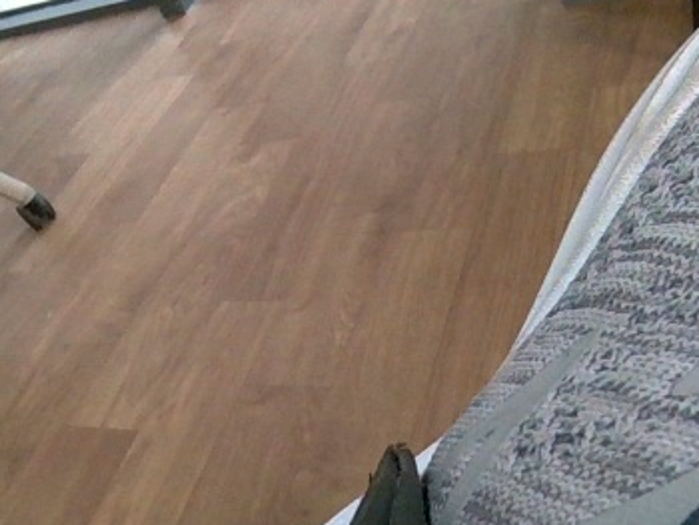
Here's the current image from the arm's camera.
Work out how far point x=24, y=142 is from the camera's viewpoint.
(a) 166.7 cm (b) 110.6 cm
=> a
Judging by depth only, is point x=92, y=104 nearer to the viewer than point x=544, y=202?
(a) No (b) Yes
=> a
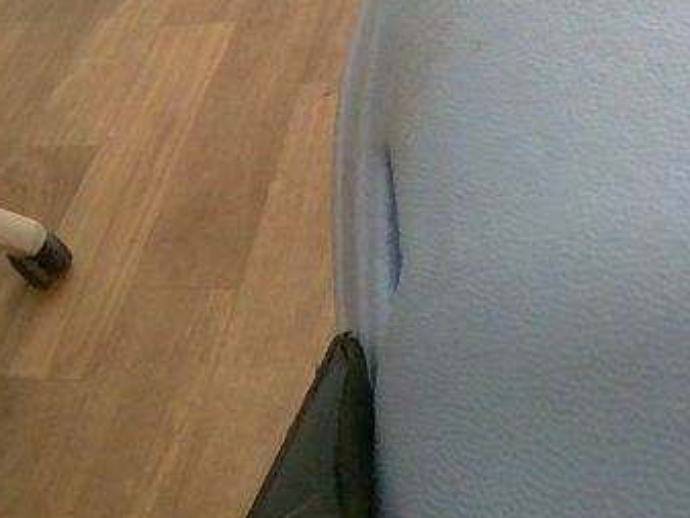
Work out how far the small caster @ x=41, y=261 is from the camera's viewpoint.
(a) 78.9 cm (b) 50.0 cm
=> a
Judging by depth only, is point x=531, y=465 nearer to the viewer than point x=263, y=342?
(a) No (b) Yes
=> b
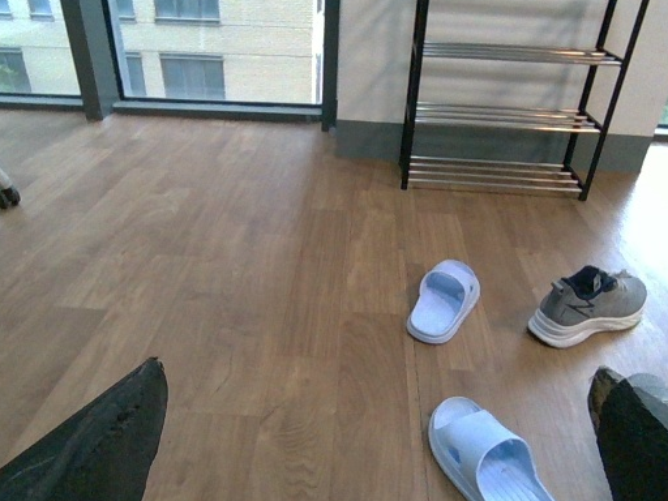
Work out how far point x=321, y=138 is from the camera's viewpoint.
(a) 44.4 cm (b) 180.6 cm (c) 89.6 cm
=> b
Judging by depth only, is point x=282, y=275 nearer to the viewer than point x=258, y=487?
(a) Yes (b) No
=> b
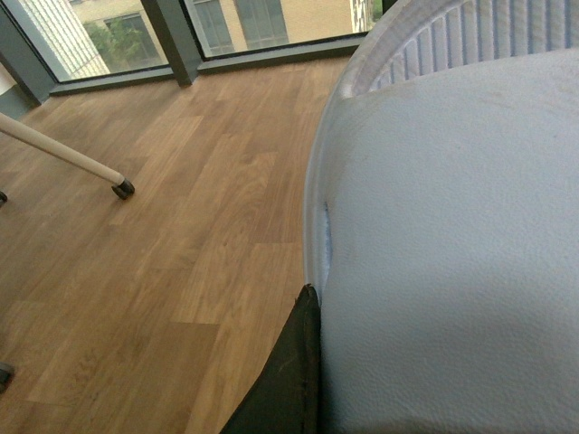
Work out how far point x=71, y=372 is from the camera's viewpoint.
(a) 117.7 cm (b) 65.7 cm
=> b
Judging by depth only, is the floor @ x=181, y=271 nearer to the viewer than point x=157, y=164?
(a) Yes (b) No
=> a
